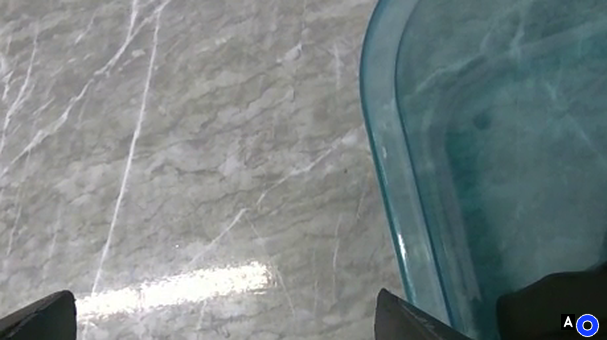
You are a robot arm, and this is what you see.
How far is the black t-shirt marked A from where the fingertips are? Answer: 14.9 centimeters.
